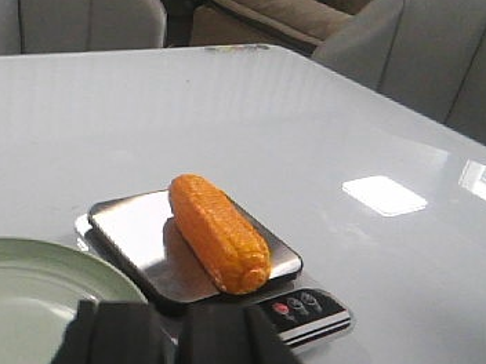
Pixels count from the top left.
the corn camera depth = 19 in
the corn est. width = 2 in
